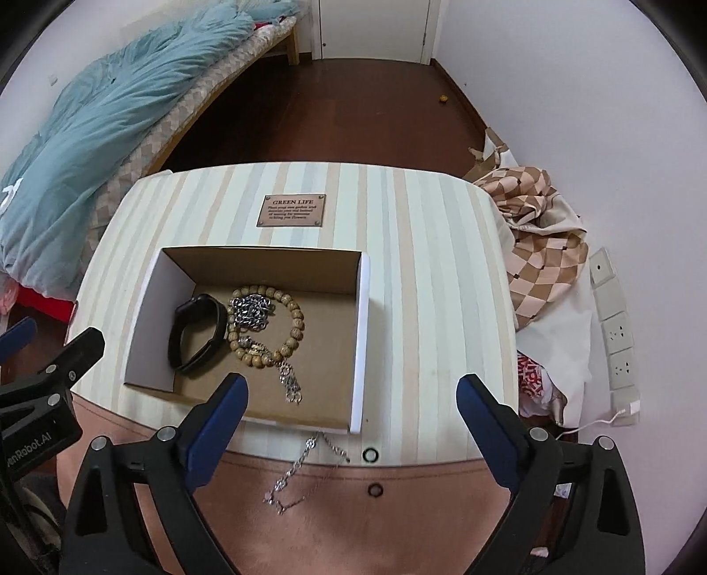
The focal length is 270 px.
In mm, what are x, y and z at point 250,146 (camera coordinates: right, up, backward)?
(-450, 680, -1009)

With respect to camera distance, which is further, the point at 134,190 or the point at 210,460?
the point at 134,190

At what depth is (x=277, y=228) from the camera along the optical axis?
28.2cm

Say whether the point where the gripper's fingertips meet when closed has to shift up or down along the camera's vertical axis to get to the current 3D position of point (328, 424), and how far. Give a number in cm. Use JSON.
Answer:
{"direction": "down", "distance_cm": 6.3}

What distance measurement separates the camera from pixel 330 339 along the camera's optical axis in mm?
235

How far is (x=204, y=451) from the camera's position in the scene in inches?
2.59

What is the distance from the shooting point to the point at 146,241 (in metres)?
0.279

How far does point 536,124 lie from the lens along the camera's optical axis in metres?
0.642

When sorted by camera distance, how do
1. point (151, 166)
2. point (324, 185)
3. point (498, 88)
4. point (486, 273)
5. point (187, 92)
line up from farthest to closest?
point (498, 88) > point (187, 92) > point (151, 166) > point (324, 185) > point (486, 273)

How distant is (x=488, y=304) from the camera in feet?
0.827

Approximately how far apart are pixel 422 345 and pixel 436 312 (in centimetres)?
3.6

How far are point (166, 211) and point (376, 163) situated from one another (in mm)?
848

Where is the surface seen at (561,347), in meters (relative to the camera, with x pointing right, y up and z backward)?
(0.480, -0.108, -0.483)

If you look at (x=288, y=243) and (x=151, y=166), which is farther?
(x=151, y=166)

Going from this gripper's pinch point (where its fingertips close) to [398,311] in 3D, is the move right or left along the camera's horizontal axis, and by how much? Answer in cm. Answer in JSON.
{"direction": "right", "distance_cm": 4.1}

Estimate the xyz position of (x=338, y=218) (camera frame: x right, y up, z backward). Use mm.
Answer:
(-15, 89, -287)

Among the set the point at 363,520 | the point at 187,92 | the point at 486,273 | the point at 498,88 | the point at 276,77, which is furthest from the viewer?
the point at 276,77

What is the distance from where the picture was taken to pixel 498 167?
2.224 feet

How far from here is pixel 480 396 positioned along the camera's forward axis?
0.087m

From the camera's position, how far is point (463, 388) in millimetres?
101

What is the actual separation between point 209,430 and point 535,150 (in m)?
1.093

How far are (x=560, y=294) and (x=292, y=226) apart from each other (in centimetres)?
58.6

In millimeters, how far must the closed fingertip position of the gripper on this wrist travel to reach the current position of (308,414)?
107

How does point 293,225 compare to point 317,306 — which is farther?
point 293,225

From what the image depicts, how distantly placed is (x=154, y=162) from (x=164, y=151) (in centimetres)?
4.8

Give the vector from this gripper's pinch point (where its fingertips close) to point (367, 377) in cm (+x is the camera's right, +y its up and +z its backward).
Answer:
(1.2, -2.8, -9.5)

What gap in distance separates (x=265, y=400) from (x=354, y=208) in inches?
8.58
